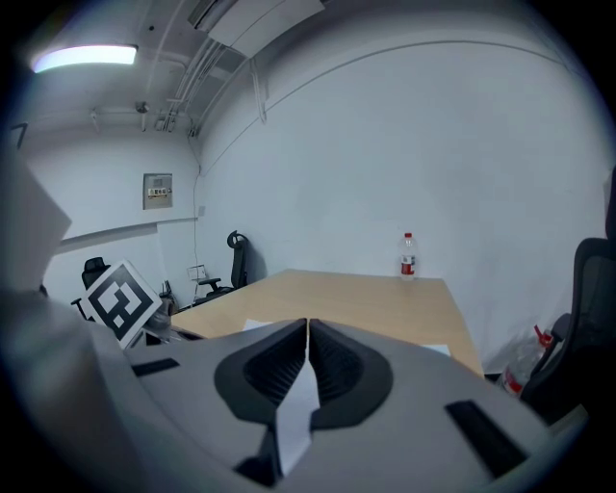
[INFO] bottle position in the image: (409, 255)
